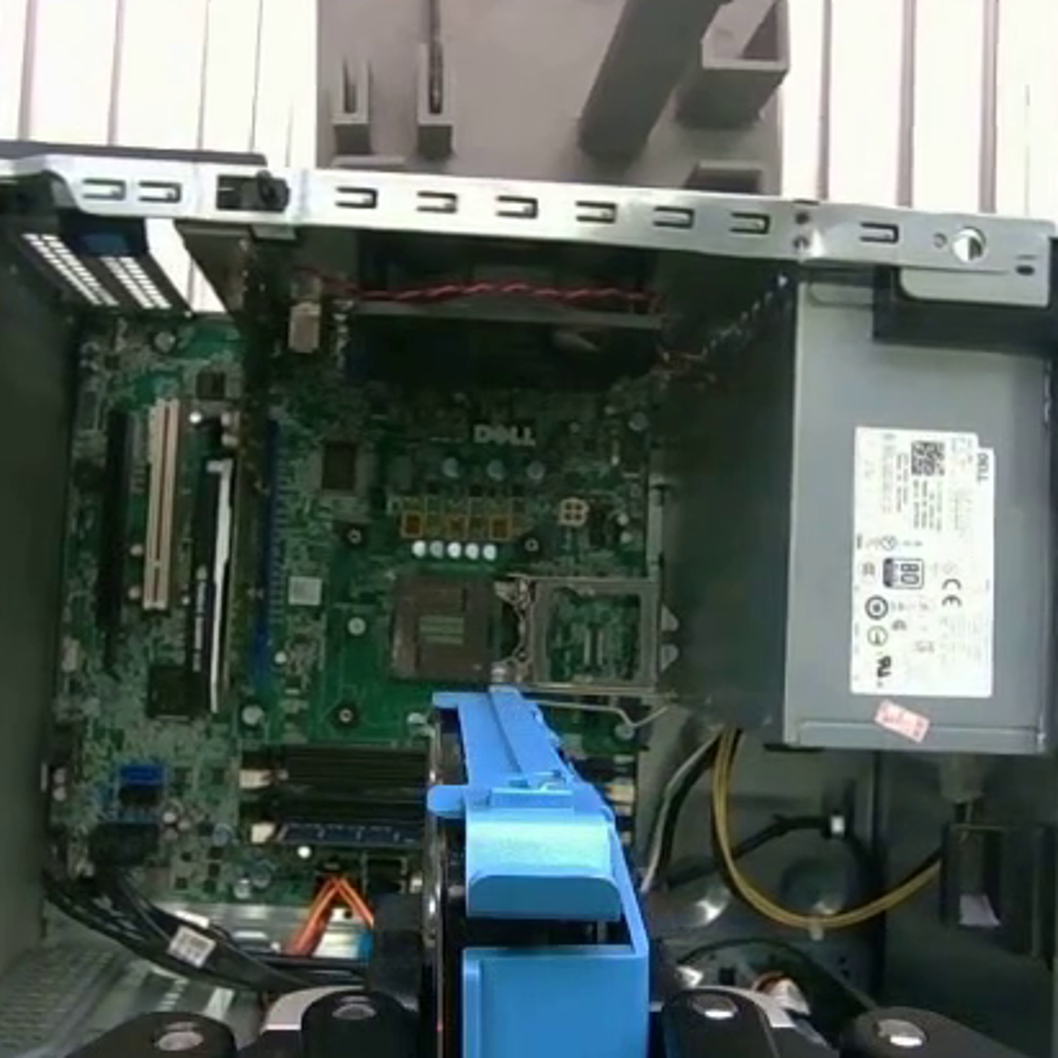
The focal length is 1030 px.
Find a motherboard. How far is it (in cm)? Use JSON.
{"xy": [310, 549], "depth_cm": 42.9}
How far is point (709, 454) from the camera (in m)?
0.381
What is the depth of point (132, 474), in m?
0.424
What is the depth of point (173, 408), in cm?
41.6
